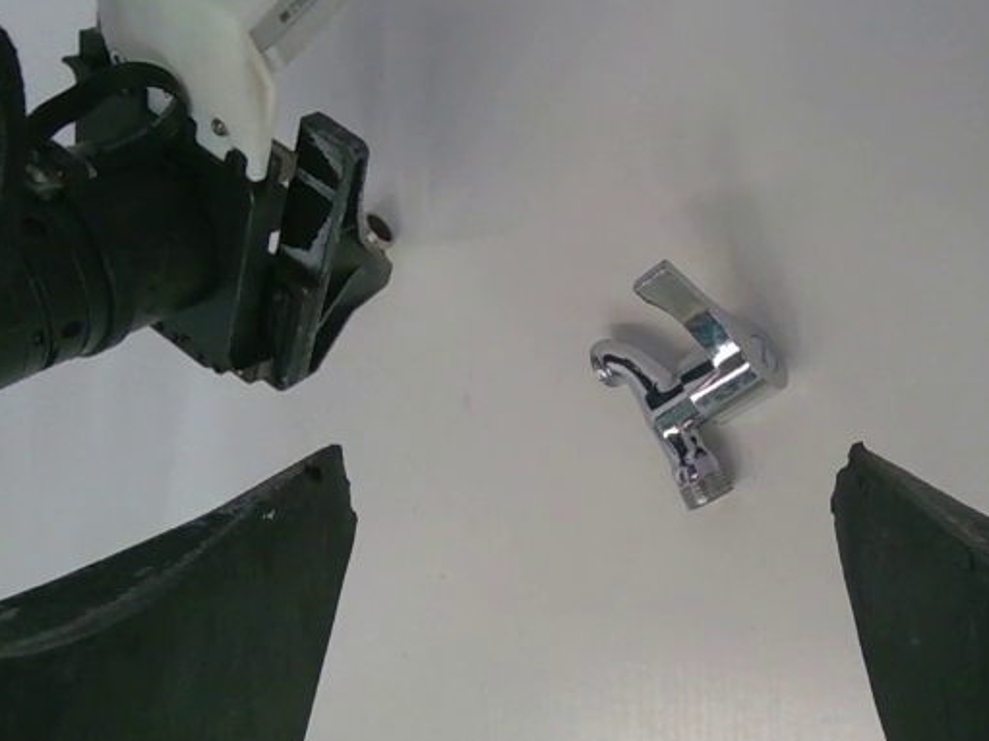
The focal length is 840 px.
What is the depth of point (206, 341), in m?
0.281
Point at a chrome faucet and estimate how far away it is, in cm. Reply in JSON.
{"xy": [695, 395], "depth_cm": 30.6}
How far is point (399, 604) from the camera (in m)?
0.403
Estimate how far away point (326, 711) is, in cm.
42.6
